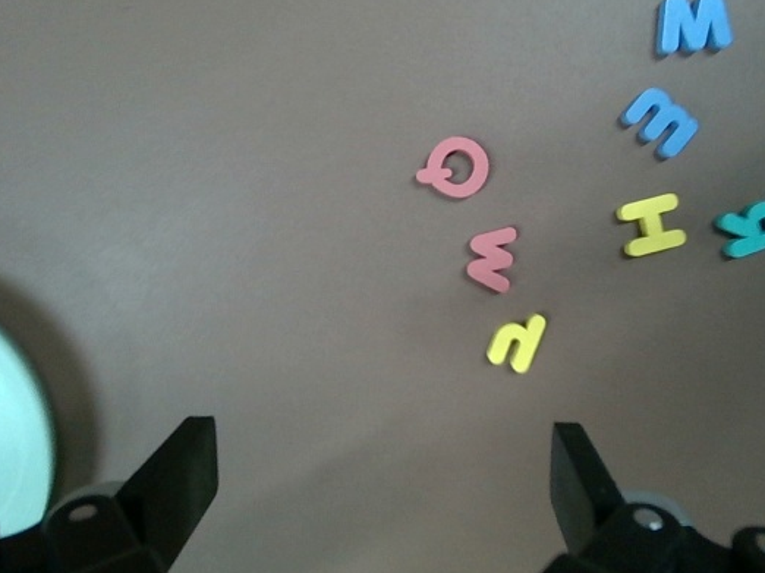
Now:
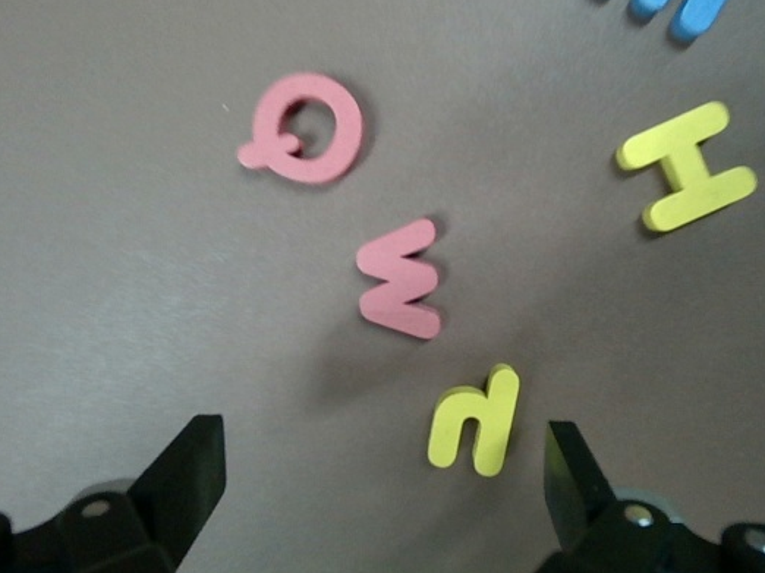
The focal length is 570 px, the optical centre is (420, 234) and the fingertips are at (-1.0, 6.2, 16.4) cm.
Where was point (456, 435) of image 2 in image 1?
[506, 347]
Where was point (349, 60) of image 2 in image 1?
[486, 134]
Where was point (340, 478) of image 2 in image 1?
[436, 362]
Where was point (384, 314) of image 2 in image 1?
[480, 275]
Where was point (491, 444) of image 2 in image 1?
[524, 355]
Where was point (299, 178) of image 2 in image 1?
[447, 192]
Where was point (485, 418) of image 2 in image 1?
[523, 340]
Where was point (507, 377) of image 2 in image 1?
[539, 320]
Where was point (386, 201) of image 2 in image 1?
[491, 214]
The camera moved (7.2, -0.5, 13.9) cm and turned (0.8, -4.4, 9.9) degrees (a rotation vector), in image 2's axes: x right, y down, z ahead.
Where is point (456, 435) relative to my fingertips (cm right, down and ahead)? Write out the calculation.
Same point in image 1: (506, 347)
Lens distortion: small
With the camera's turn undone = (506, 347) rotated by (-0.8, 4.4, -9.9) degrees = (571, 337)
Parallax in x = 571 - 456 = 115 px
Pixels from centre = 571 - 420 = 151 px
Depth = (focal length * move right - pixels from centre * move ahead) / parallax = (570 * 7.2 - 151 * 13.9) / 115 = (4104 - 2098.9) / 115 = 2005.1 / 115 = 17.4 cm
Right of the camera = (x - centre x) * depth / focal length = (456 - 420) * 17.4 / 570 = 1.1 cm
Down from the camera = (y - centre y) * depth / focal length = (435 - 234) * 17.4 / 570 = 6.1 cm
Offset = (right, down, depth) - fingertips = (1.1, 6.1, 17.4) - (-1.0, 6.2, 16.4) = (2.1, -0.1, 1.0) cm
Between the fingers? maybe
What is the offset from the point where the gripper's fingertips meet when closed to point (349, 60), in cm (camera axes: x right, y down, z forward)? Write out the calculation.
Same point in image 1: (486, 134)
Lens distortion: small
With the camera's turn undone = (486, 134) rotated by (-0.8, 4.4, -9.9) degrees = (513, 127)
Parallax in x = 513 - 349 = 164 px
Pixels from centre = 513 - 420 = 93 px
Depth = (focal length * move right - pixels from centre * move ahead) / parallax = (570 * 7.2 - 93 * 13.9) / 164 = (4104 - 1292.7) / 164 = 2811.3 / 164 = 17.1 cm
Right of the camera = (x - centre x) * depth / focal length = (349 - 420) * 17.1 / 570 = -2.1 cm
Down from the camera = (y - centre y) * depth / focal length = (60 - 234) * 17.1 / 570 = -5.2 cm
Offset = (right, down, depth) - fingertips = (-2.1, -5.2, 17.1) - (-1.0, 6.2, 16.4) = (-1.1, -11.4, 0.7) cm
Between the fingers? no
